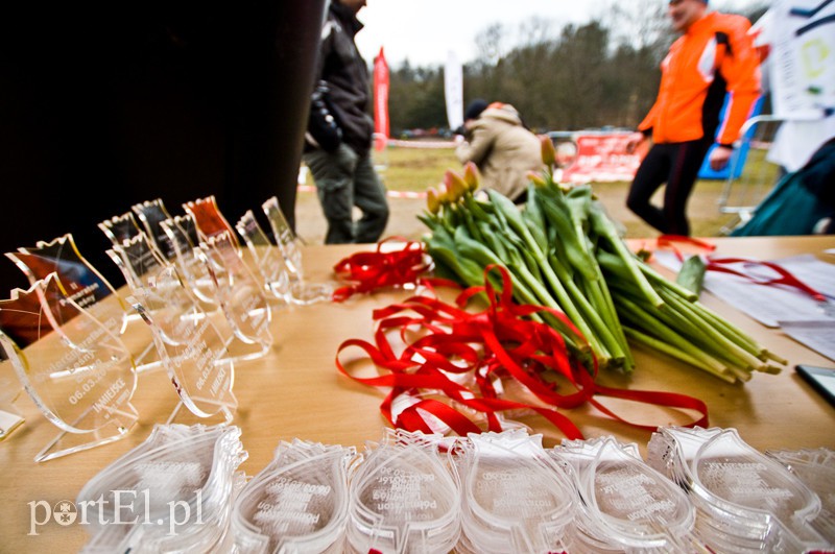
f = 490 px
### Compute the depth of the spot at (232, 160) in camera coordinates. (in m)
I'd estimate 0.719 m.

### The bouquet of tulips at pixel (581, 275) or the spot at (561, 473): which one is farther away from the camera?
I'd go with the bouquet of tulips at pixel (581, 275).

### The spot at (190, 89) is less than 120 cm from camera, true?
yes

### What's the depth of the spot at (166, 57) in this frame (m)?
About 0.617 m from the camera.

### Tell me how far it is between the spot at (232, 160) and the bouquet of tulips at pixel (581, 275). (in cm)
Straight line: 52.2 cm.

